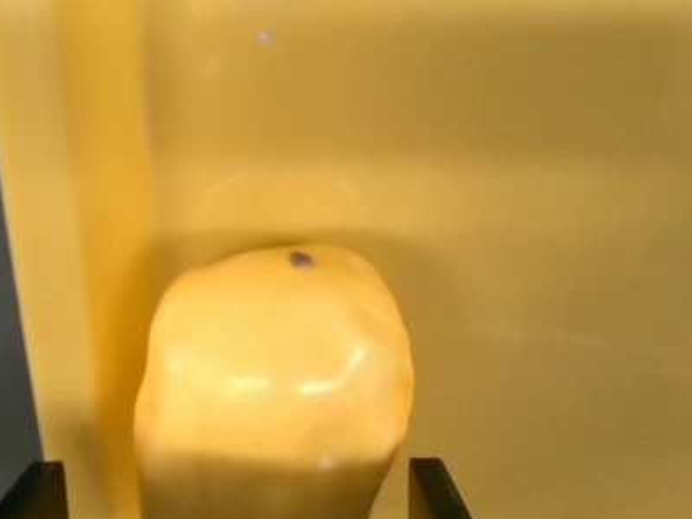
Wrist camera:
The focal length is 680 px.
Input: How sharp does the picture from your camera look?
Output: The picture is somewhat soft and blurry.
Input: Compute the depth of pixel (x=89, y=318) in camera coordinates. (Unit: inches)
Output: 5.6
Input: Less than 2.5 inches from the camera: is that where pixel (x=205, y=126) is? Yes or no?
Output: No
Input: The yellow-tan potato @ (x=275, y=406) and the orange-yellow tray @ (x=556, y=93): which of them is farther from the lens?
Output: orange-yellow tray
Input: From the yellow-tan potato @ (x=275, y=406), how far is the orange-yellow tray @ (x=556, y=93) (inches)?
Output: 3.6
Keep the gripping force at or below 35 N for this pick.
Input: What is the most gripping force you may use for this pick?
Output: 35 N
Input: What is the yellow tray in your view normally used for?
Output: It is normally used for holding or sorting items.
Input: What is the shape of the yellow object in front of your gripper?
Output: Rounded and slightly lumpy
